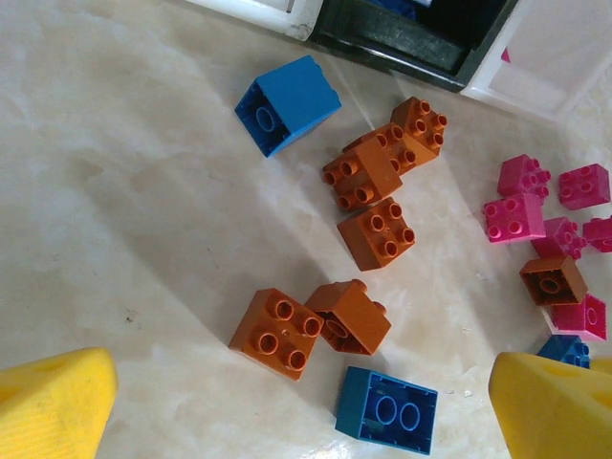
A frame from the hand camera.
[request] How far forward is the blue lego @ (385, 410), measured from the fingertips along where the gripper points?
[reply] about 6.2 centimeters
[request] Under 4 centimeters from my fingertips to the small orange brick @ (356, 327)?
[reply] no
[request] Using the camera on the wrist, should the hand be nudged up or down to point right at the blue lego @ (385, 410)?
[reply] down
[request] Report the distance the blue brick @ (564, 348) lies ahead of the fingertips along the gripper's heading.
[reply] about 14.2 centimeters
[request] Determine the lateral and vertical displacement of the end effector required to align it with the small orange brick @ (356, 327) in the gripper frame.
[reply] 2.5 centimeters right, 4.4 centimeters down
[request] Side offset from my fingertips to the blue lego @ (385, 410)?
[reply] 4.2 centimeters right
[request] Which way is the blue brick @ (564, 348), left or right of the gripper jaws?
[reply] right
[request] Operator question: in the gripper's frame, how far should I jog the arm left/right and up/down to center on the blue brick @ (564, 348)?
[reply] 19.4 centimeters right, 12.6 centimeters down
